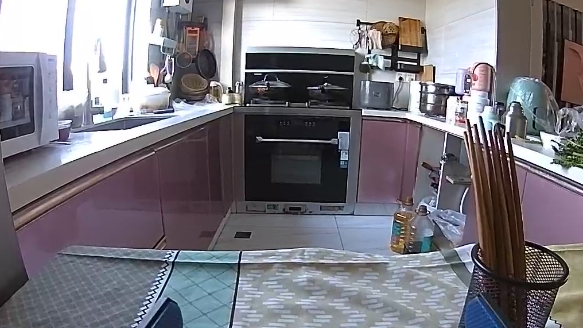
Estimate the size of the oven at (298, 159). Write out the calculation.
True size ≈ 82.7 cm
Endpoints: (243, 159), (357, 161)
Size in pixels = √((357 - 243)² + (161 - 159)²) = 114 px
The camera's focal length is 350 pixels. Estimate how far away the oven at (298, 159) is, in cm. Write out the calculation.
Depth = focal length × true size / size in pixels = 350 × 82.7 / 114 = 253.9 cm
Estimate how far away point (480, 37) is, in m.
1.880
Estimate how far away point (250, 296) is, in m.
0.362
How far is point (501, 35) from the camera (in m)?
1.677
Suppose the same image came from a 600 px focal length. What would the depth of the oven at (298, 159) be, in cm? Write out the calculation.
Depth = focal length × true size / size in pixels = 600 × 82.7 / 114 = 435.3 cm
